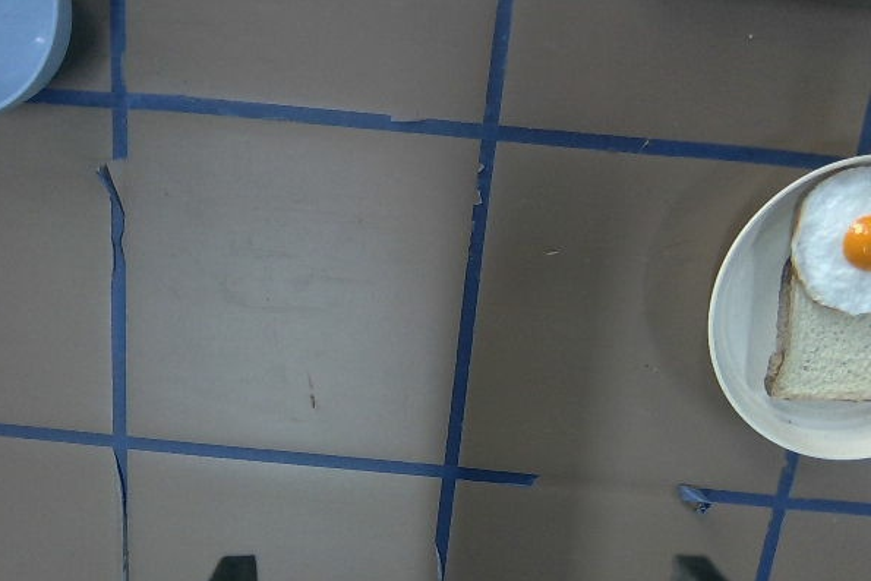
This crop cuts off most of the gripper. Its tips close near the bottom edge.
the bread @ x=820, y=362 approach depth from the gripper tips: 11.4 in
the plate @ x=820, y=429 approach-axis distance ahead of gripper: 11.9 in
the bread @ x=820, y=362 alignment move from the tool axis: Right by 10.1 in; up by 0.1 in
the plate @ x=820, y=429 L-R distance from jaws: Right by 10.5 in
